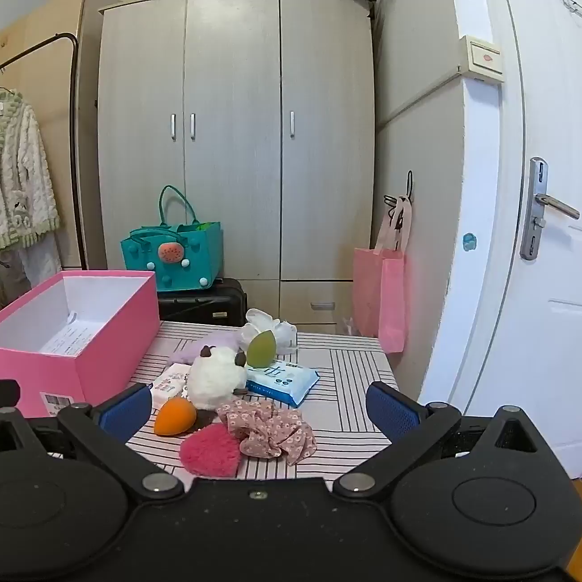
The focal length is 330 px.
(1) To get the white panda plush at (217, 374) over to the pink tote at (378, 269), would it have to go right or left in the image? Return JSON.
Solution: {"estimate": "right"}
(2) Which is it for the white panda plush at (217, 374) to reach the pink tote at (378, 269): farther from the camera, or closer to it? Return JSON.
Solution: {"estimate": "farther"}
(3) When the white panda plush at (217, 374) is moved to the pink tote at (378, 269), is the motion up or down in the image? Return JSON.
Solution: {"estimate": "up"}
